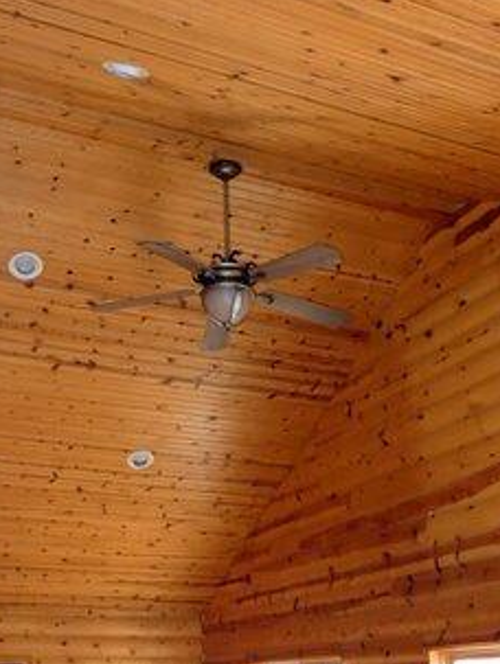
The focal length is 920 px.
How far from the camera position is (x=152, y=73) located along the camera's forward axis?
3486mm

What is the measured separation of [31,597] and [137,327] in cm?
313

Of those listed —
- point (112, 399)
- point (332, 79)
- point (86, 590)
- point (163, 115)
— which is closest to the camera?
point (332, 79)

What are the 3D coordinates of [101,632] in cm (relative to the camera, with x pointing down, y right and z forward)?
(260, -129, 804)

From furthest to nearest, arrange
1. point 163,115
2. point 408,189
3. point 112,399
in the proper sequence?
point 112,399
point 408,189
point 163,115

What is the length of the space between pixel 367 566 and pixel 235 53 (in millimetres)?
3941

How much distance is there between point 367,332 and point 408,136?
8.54ft

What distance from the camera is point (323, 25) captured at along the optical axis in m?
2.84

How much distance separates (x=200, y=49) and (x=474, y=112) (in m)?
1.09

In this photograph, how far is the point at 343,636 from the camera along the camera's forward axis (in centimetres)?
624

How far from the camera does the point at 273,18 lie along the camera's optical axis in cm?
284

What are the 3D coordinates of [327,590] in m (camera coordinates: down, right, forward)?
(1.81, 0.54, 6.53)

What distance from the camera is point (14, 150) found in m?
4.61

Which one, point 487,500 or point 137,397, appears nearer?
point 487,500

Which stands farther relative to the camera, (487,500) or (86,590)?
(86,590)

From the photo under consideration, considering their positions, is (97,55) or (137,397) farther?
(137,397)

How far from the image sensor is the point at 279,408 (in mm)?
6758

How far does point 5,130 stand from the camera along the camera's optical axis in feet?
14.8

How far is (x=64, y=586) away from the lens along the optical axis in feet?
25.4

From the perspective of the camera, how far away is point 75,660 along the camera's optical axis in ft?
25.8

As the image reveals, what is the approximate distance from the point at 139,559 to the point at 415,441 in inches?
117

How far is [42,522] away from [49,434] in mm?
1059

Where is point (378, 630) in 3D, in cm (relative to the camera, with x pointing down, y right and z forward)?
(187, 80, 588)
